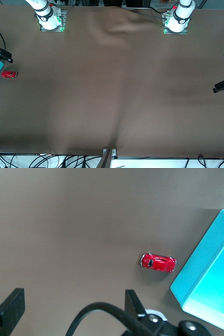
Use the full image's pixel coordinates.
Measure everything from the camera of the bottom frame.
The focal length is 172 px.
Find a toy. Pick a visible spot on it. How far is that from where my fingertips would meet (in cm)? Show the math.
Where the fingertips would meet: at (76, 292), depth ~ 16.4 cm
Toy: at (158, 262), depth ~ 45.7 cm
Forward = object depth - fingertip depth = 45.7 - 16.4 = 29.3 cm
Right of the fingertips ~ 20.0 cm
Down from the fingertips ~ 2.8 cm
Total distance = sqrt(forward**2 + right**2 + down**2) = sqrt(29.3**2 + 20.0**2 + 2.8**2) = 35.6 cm
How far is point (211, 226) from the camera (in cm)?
45.0
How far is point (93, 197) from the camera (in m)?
0.439
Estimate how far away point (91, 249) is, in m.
0.478
